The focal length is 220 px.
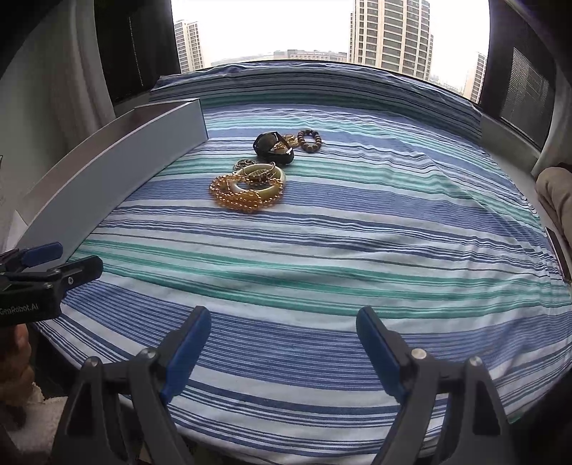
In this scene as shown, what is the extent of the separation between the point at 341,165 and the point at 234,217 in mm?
193

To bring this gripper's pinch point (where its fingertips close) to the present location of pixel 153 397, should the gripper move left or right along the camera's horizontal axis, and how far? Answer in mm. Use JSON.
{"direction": "left", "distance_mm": 41}

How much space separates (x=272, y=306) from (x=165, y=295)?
0.113m

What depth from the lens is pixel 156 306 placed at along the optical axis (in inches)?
7.60

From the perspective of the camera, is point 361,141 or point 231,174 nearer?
point 231,174

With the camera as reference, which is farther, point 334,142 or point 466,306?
point 334,142

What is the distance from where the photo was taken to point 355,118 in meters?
0.475

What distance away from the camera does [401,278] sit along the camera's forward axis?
8.01 inches

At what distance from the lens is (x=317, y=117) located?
477 mm

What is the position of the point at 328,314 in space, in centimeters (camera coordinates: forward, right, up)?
(18.6, 4.0, -6.0)

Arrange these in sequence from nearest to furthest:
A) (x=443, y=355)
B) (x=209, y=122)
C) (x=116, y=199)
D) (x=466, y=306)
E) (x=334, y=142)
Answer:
(x=443, y=355) < (x=466, y=306) < (x=116, y=199) < (x=334, y=142) < (x=209, y=122)

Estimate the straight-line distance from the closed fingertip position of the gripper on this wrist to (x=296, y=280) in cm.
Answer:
8.0

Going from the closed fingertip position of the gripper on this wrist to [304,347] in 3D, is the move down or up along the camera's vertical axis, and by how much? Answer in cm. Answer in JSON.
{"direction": "down", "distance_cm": 4.7}

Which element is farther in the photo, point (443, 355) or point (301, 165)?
point (301, 165)

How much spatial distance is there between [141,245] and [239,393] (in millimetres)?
215

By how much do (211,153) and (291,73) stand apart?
400mm

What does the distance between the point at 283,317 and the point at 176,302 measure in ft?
0.351

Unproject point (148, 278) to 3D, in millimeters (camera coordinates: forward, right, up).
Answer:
(212, -151, -35)

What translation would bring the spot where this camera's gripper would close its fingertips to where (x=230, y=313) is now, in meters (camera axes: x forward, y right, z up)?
(0.060, -0.048, -0.024)

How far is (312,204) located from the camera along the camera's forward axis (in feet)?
0.894

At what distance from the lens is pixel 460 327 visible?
161 millimetres

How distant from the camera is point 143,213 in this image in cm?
28.2

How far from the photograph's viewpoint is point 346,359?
0.160m

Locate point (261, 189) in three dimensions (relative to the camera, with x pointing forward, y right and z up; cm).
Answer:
(29.6, -3.0, 7.9)

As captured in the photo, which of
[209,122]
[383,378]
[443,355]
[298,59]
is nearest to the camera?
[383,378]

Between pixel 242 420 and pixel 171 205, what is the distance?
28.4 cm

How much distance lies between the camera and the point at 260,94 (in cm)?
56.1
